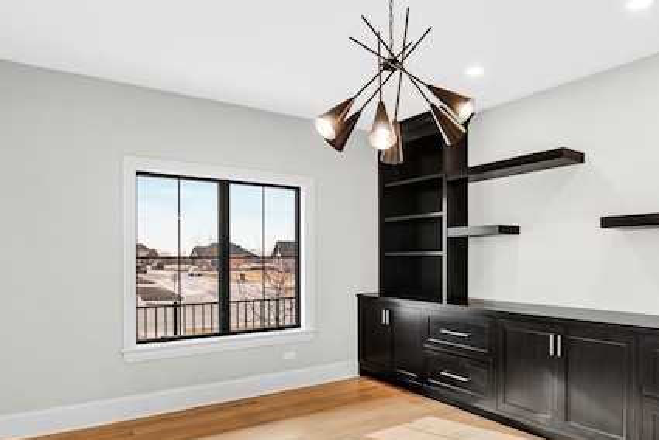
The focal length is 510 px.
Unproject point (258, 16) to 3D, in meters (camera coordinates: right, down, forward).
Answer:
(-0.40, -1.17, 3.09)

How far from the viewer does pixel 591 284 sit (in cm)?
366

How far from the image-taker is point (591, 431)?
298 cm

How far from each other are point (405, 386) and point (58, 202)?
3.27 metres

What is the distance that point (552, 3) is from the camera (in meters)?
2.79

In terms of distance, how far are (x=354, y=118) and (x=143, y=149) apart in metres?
2.39

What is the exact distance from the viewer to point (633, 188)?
344cm

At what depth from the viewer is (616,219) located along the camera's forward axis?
3277 mm

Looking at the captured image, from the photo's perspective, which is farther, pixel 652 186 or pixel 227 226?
pixel 227 226

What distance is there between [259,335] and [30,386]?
1.78m

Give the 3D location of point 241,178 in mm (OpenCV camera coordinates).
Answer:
(-787, -363, 4785)

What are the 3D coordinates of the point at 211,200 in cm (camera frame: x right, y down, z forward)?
(-105, -16, 476)

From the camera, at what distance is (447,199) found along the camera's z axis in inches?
183

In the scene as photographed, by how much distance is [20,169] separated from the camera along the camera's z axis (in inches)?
154

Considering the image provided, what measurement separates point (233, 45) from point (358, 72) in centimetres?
92

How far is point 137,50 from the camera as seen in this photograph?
12.0 ft

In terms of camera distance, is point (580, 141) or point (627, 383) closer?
point (627, 383)

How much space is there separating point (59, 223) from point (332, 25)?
2.50m

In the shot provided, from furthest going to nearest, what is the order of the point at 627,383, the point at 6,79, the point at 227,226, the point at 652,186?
the point at 227,226 → the point at 6,79 → the point at 652,186 → the point at 627,383

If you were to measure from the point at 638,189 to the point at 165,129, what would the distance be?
374cm

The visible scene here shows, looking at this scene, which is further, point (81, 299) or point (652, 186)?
point (81, 299)

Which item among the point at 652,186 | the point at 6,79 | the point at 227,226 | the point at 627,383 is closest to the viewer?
the point at 627,383

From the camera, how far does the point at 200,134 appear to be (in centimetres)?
462
